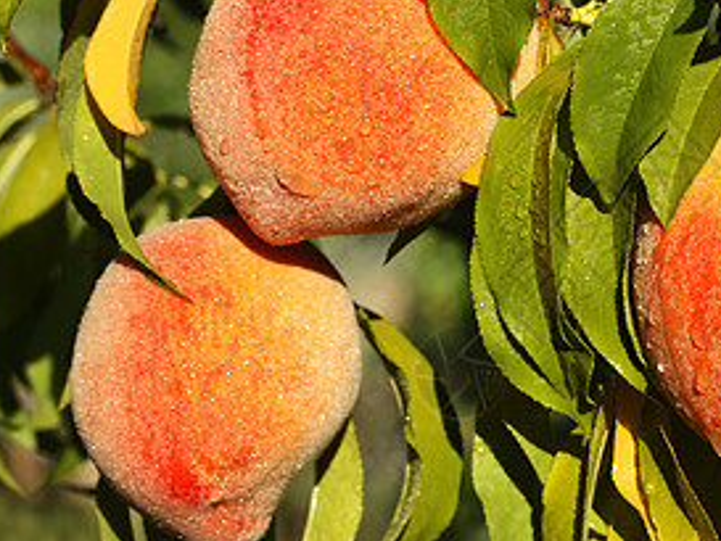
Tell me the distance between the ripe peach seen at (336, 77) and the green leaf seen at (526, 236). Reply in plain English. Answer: I'd say 5.5 cm.
